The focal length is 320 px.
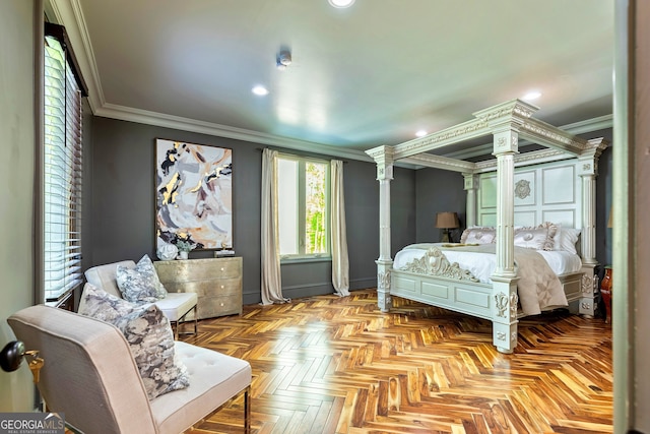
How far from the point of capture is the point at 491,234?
4840mm

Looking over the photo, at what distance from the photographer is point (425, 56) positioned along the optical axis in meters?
2.59

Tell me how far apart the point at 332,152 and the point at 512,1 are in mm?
3757

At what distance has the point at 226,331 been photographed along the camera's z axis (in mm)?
3531

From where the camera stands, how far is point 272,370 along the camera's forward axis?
2.59 m

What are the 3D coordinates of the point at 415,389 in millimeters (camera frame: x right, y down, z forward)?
(645, 1225, 2266)

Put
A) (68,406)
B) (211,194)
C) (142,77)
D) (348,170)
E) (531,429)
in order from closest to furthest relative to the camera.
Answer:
1. (68,406)
2. (531,429)
3. (142,77)
4. (211,194)
5. (348,170)

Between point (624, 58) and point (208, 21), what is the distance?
2.45 meters

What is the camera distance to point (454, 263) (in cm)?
355

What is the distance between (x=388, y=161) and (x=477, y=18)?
2302 mm

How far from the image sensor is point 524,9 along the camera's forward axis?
203 centimetres

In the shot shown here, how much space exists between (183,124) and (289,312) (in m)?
2.86

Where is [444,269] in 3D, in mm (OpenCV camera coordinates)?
(1368, 605, 3660)

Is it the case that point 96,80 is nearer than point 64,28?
No

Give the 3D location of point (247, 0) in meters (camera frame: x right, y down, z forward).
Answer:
(-0.48, -1.34, 1.98)

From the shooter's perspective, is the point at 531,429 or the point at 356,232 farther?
the point at 356,232

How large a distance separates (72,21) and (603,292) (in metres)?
5.64

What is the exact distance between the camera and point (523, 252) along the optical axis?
11.6 feet

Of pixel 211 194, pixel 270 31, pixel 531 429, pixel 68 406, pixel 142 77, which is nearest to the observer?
pixel 68 406

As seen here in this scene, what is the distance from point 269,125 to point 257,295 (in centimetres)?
247

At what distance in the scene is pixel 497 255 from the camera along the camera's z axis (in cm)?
307

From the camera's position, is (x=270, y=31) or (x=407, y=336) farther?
(x=407, y=336)

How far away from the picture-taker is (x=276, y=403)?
6.95 ft
